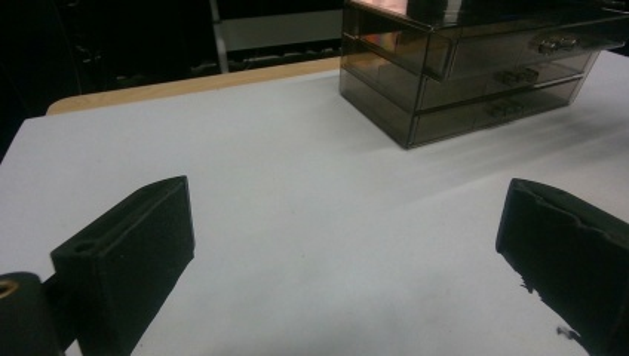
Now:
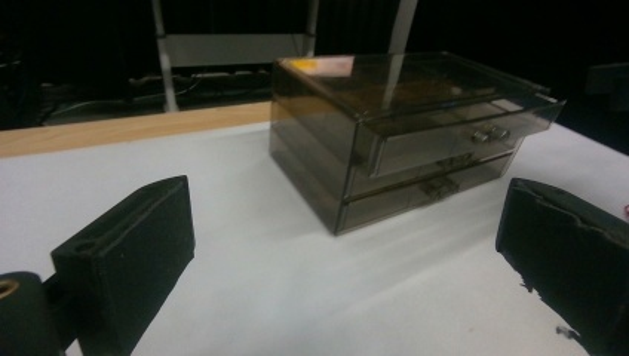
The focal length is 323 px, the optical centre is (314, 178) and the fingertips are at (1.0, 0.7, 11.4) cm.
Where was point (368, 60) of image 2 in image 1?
out of view
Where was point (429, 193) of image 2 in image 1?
[494, 114]
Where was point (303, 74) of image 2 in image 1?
[372, 6]
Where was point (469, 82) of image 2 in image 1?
[532, 3]
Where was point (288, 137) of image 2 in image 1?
[357, 71]
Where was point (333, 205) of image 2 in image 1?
[403, 124]
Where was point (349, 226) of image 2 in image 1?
[419, 141]
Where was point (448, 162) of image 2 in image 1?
[514, 79]
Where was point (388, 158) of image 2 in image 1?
[459, 61]
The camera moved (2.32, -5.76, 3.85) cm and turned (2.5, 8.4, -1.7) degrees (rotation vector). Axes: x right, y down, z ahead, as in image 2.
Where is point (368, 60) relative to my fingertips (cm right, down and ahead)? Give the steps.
Same point in image 1: out of view, so can't triangulate
Estimated depth ≈ 32.4 cm
Right of the camera = (x - centre x) · depth / focal length = (368 - 314) · 32.4 / 323 = 5.4 cm
Down from the camera = (y - centre y) · depth / focal length = (60 - 178) · 32.4 / 323 = -11.8 cm
Offset = (right, down, depth) - fingertips = (5.4, -11.8, 32.4) - (1.0, 0.7, 11.4) = (4.4, -12.5, 21.0) cm
Between the fingers? no
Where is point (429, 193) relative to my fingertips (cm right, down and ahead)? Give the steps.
Same point in image 1: (494, 114)
Lens distortion: small
Corrected for the turn = (494, 114) rotated by (-2.5, -8.4, 1.7) degrees = (437, 137)
Parallax in y = 137 - 193 = -56 px
Pixels from centre = 137 - 178 = -41 px
Depth = (focal length · move down - pixels from centre · move ahead) / parallax = (323 · (-5.76) - (-41) · 3.85) / (-56) = (-1860.48 - (-157.85)) / (-56) = -1702.63 / (-56) = 30.4 cm
Right of the camera = (x - centre x) · depth / focal length = (429 - 314) · 30.4 / 323 = 10.8 cm
Down from the camera = (y - centre y) · depth / focal length = (193 - 178) · 30.4 / 323 = 1.4 cm
Offset = (right, down, depth) - fingertips = (10.8, 1.4, 30.4) - (1.0, 0.7, 11.4) = (9.8, 0.7, 19.0) cm
Between the fingers? no
